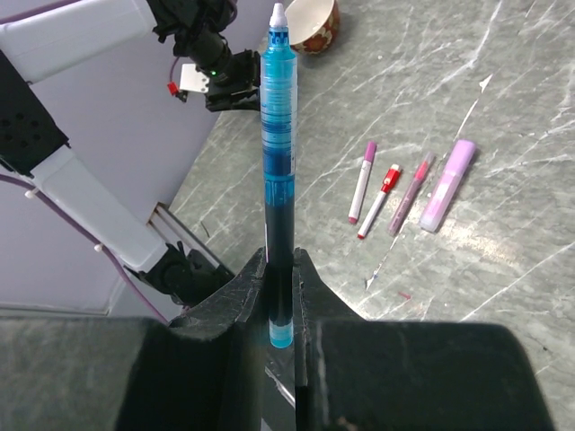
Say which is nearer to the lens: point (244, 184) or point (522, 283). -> Point (522, 283)
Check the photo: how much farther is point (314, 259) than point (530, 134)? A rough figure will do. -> About 12 cm
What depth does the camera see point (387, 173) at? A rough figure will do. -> About 48 cm
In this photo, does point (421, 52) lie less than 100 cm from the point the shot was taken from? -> Yes
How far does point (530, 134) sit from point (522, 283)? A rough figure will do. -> About 17 cm
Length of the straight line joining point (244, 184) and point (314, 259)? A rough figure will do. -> About 22 cm
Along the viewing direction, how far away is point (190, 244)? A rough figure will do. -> About 71 cm
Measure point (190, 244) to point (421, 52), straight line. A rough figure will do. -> About 53 cm
